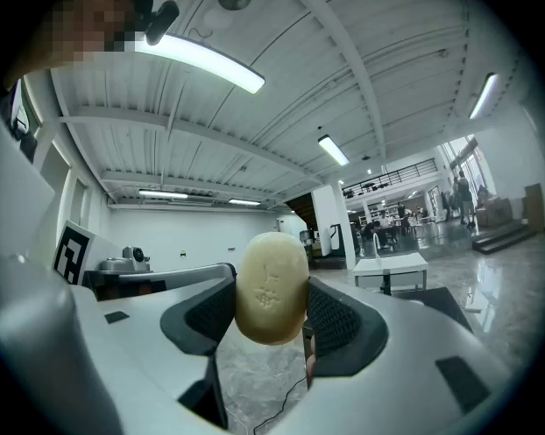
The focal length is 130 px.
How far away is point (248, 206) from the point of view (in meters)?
5.465

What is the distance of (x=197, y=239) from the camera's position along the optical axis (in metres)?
4.101

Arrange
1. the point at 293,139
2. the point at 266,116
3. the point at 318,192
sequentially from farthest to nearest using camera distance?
1. the point at 318,192
2. the point at 293,139
3. the point at 266,116

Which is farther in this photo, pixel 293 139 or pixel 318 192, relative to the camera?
pixel 318 192

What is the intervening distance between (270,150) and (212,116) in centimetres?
122.6

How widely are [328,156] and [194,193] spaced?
3.822 metres

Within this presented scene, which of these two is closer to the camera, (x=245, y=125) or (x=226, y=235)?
(x=245, y=125)

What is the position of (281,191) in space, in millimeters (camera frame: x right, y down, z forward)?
(315, -898, 4461)

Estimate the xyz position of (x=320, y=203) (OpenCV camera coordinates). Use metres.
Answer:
(1.703, -0.496, 4.569)

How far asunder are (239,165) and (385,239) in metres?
5.014

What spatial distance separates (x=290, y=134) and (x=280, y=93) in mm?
799

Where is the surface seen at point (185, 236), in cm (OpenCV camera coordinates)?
(-283.7, 64.1, 383.8)

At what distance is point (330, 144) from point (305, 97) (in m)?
0.856

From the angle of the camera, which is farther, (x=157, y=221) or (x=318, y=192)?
(x=318, y=192)

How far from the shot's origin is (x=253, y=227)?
19.072ft

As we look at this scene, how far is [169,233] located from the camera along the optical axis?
138.30 inches

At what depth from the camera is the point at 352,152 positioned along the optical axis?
2678 mm

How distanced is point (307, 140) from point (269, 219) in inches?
183.13

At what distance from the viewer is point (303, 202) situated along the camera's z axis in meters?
5.360

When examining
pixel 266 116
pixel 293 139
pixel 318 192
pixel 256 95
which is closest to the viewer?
pixel 256 95

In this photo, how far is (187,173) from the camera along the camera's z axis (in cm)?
258.6

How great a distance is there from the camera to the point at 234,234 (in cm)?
510.2

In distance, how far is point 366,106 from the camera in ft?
4.522
